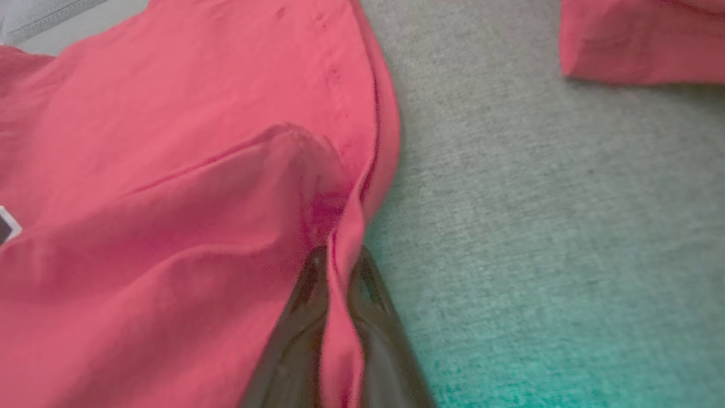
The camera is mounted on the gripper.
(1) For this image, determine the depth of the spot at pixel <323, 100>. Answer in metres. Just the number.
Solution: 0.127
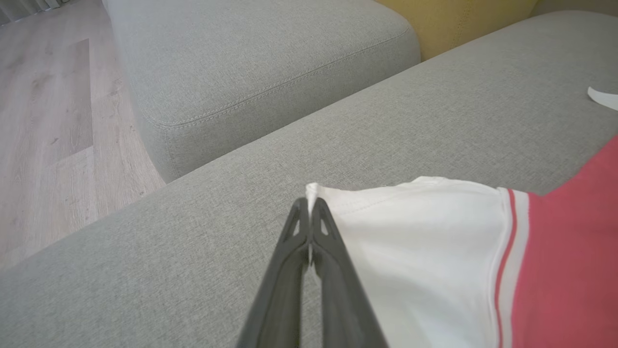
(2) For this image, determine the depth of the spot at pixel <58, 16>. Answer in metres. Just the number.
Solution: 1.834
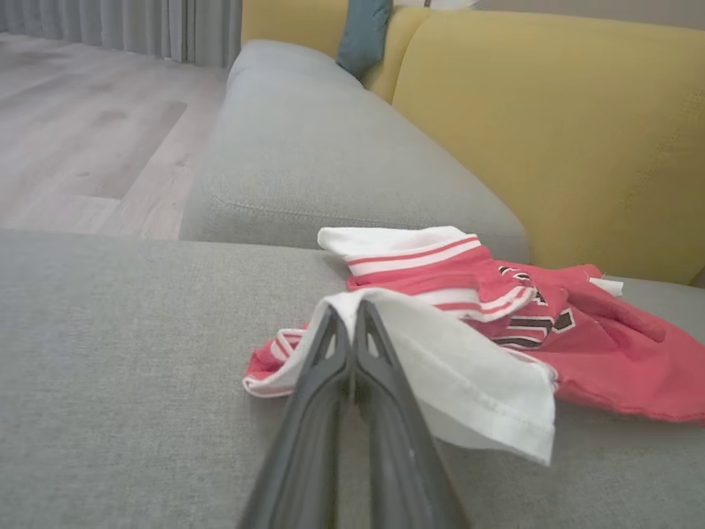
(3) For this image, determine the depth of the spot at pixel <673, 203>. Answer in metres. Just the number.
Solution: 0.524
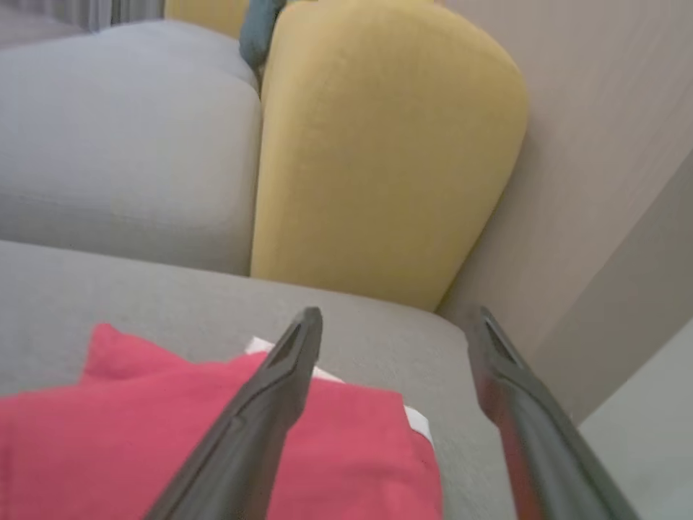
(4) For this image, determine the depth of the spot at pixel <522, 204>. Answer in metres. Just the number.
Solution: 0.479
